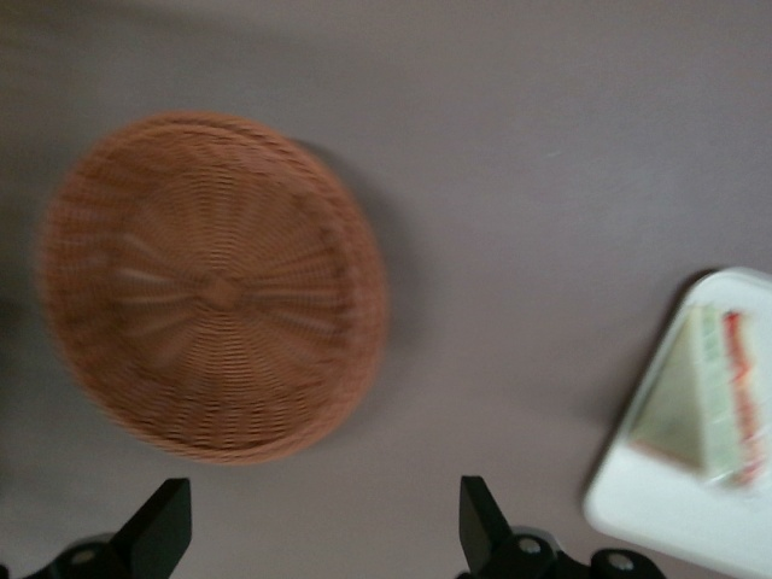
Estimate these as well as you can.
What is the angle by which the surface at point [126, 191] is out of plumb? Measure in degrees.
28

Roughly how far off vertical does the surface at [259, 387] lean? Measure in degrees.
70

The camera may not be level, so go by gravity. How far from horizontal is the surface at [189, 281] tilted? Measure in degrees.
1

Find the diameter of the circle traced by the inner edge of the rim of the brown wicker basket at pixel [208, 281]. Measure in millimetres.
274

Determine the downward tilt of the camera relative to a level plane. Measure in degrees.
77

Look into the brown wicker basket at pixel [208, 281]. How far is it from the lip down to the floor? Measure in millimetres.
47

